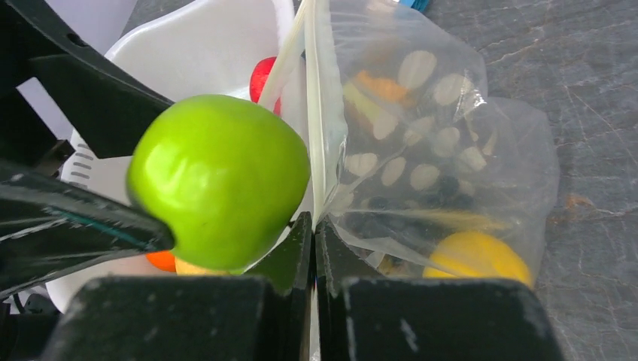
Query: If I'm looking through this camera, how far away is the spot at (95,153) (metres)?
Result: Its depth is about 0.187 metres.
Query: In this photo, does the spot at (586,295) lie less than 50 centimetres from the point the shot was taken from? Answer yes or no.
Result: Yes
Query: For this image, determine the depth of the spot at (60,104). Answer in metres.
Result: It's roughly 0.167 metres from the lens.
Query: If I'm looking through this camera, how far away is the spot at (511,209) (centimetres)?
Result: I'd say 29.8 centimetres.
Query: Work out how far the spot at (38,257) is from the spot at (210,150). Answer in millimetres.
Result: Around 81 millimetres.
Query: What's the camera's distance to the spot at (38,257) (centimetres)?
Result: The spot at (38,257) sits about 12.7 centimetres away.
